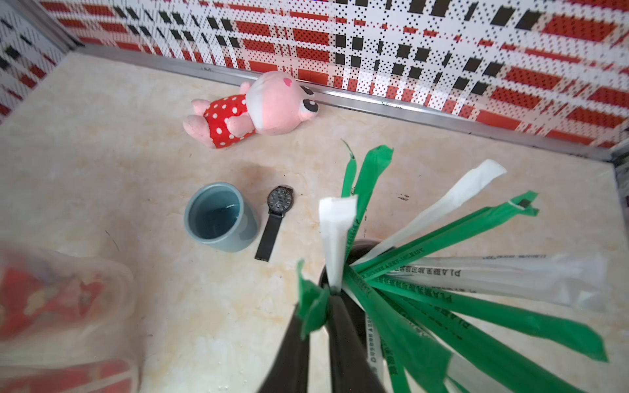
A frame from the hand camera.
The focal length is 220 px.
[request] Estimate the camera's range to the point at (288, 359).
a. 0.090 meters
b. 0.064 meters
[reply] b.
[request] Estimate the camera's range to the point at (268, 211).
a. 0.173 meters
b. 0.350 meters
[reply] b.
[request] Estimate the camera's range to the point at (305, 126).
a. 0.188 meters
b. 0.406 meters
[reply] b.
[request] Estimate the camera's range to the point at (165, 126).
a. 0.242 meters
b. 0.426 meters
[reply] b.
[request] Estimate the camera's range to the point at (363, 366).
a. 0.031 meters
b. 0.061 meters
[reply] b.
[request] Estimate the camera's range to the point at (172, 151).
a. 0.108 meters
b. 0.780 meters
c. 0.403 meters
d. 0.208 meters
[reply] c.
